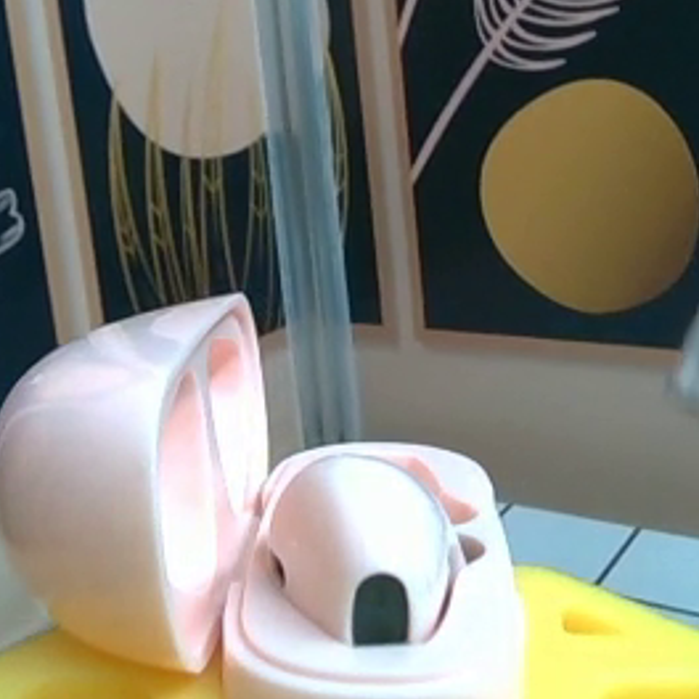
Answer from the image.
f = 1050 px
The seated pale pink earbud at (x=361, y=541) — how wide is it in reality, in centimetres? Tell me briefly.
For the seated pale pink earbud at (x=361, y=541), the width is 1.4 centimeters.
